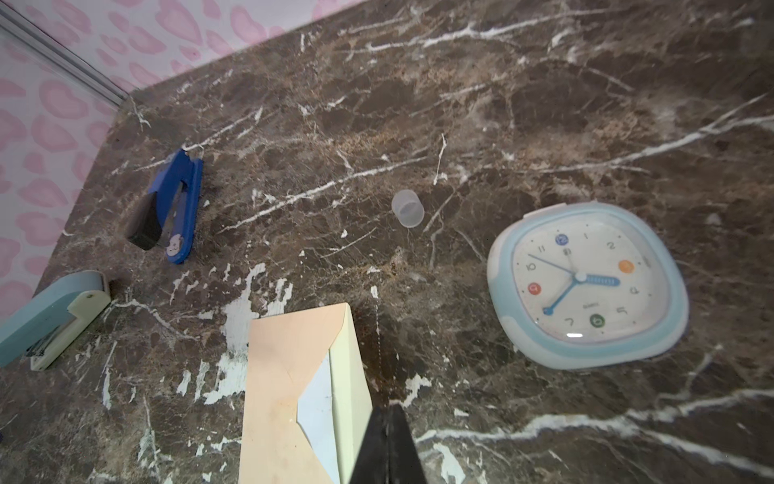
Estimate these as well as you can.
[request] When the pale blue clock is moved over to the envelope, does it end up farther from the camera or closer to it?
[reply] farther
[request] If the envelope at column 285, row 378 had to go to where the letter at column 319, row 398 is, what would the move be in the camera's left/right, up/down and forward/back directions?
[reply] right: 3.6 cm / down: 0.8 cm / back: 1.7 cm
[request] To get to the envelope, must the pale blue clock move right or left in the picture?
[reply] left
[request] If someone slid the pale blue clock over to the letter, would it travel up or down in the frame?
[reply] down
